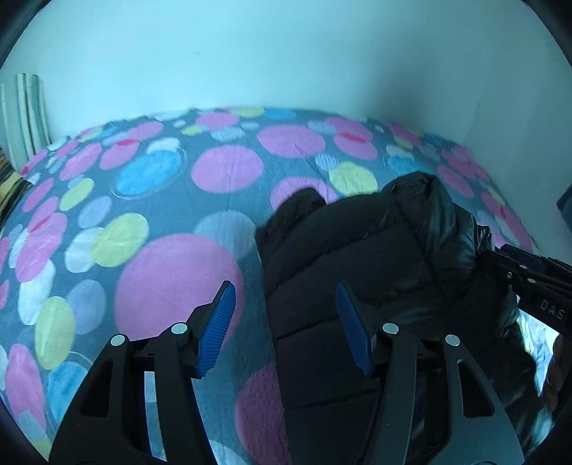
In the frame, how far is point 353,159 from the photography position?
1.457 ft

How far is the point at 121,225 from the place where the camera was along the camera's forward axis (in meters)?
0.27

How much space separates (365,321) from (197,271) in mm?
217

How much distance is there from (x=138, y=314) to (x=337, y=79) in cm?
74.5

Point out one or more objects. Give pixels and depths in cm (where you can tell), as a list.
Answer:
- black puffer jacket (357, 250)
- dotted bed (161, 200): 31.6 cm

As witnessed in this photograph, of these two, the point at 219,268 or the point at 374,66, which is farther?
the point at 374,66

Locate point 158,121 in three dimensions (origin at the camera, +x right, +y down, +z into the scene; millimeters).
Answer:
(-378, -325, 514)

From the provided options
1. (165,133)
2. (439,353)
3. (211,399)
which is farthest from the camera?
(165,133)

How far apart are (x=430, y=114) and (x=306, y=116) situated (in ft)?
1.69

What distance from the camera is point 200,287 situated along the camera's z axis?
233 millimetres

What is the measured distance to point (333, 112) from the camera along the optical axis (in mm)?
629

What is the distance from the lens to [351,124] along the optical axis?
580mm

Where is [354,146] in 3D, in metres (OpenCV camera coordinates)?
(0.161, -0.201, 0.483)

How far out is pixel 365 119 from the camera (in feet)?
2.06

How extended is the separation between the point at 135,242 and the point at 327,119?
1.881 feet

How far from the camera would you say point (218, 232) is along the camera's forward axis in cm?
28.8

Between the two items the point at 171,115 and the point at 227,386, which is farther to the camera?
the point at 171,115

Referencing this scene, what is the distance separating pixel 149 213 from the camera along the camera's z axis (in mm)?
296
